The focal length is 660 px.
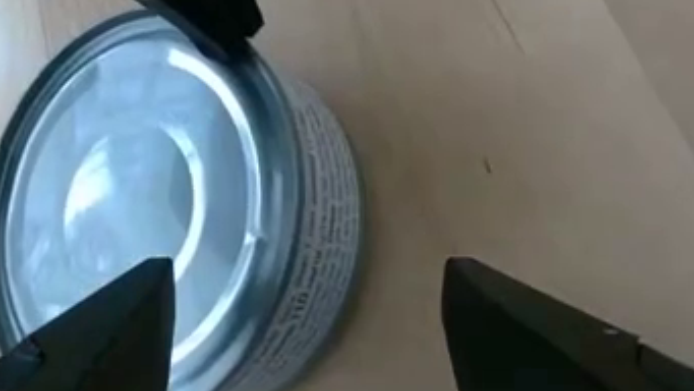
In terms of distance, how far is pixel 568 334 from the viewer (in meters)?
0.079

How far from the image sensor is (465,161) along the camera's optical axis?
0.141m

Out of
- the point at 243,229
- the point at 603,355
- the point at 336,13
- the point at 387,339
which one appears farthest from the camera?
the point at 336,13

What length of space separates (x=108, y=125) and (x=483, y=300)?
87 millimetres

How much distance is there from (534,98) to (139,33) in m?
0.083

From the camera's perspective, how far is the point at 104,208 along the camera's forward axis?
13.3 centimetres

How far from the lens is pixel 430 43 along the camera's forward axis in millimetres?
150

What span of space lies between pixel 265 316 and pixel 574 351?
0.056 m

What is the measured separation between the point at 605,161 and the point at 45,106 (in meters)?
0.118

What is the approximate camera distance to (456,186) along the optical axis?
0.462 feet

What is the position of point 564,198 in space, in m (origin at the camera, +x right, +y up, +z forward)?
(0.041, 0.000, 0.133)

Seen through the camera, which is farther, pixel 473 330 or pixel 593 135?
pixel 593 135

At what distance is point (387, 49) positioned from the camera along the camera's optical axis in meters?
0.154

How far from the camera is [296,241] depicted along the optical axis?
0.381 feet

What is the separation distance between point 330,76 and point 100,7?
3.30 inches

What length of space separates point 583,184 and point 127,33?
0.318 ft

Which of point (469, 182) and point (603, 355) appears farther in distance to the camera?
point (469, 182)

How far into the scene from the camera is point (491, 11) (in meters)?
0.147

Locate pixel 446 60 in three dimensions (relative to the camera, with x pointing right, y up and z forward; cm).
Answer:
(2.1, 3.0, 14.8)

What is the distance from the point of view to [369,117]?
0.152 m

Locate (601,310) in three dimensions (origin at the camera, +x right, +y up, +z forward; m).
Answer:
(0.045, -0.020, 0.126)

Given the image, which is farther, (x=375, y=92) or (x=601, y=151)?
(x=375, y=92)

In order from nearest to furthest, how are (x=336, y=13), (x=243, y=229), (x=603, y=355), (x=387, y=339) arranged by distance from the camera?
(x=603, y=355)
(x=243, y=229)
(x=387, y=339)
(x=336, y=13)
